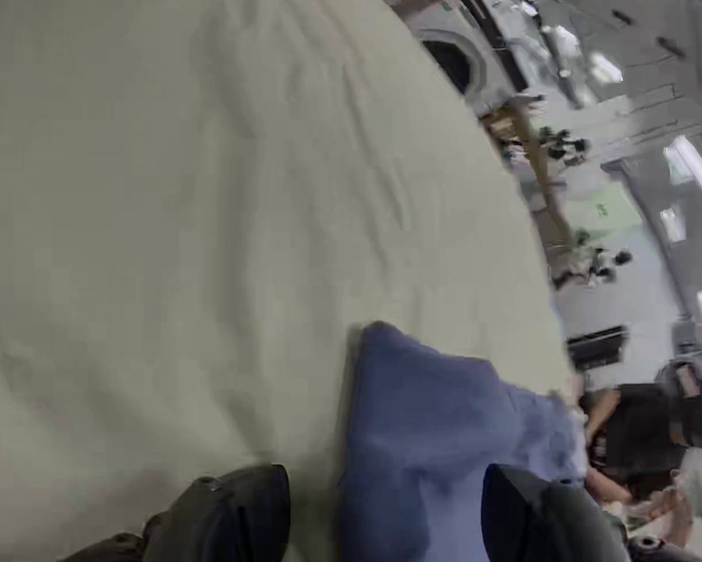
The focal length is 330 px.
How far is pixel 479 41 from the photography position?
3.613 ft

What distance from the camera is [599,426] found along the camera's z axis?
0.947 meters

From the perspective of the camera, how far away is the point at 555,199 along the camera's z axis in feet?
6.066

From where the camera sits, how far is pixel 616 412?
93.7cm

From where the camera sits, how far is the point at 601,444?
2.973 ft

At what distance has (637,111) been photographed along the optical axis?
430.0 centimetres

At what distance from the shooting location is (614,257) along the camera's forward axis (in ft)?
10.872
